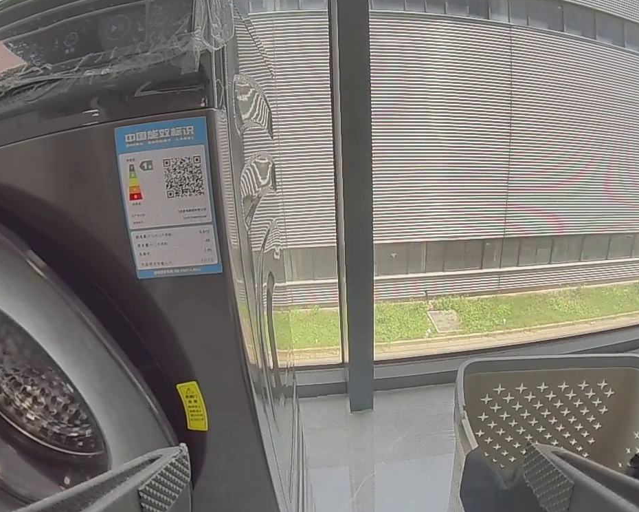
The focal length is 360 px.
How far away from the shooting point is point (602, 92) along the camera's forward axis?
81.8cm

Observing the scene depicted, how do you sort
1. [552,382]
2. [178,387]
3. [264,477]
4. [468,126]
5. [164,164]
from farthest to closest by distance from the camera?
[468,126] > [552,382] > [264,477] > [178,387] > [164,164]

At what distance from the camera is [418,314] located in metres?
1.02

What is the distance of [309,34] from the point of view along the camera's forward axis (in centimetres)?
77.8

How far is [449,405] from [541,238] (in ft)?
1.87

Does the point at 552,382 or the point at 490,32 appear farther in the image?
the point at 490,32

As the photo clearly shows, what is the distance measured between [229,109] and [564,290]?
46.19 inches

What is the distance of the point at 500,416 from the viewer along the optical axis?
0.55m

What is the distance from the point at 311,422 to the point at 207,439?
2.150 feet

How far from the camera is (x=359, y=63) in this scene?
0.68 metres

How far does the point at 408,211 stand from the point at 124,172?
0.79 meters

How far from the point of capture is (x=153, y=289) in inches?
10.13

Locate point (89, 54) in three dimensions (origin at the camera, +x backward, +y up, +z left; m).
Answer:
(-0.198, 0.134, 0.154)

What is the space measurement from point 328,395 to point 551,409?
0.63m

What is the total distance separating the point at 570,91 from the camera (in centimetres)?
82.0

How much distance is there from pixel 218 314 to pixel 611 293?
4.442ft

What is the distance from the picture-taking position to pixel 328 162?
2.844 feet

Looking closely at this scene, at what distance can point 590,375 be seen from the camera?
494mm

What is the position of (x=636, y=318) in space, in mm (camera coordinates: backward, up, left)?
(-1063, -236, -1229)

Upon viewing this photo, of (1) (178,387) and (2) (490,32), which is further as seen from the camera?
(2) (490,32)

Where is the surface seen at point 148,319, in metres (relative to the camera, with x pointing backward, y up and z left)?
(-0.264, -0.049, 0.134)

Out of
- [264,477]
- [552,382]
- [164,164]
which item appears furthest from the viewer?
[552,382]

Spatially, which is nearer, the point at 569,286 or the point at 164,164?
the point at 164,164
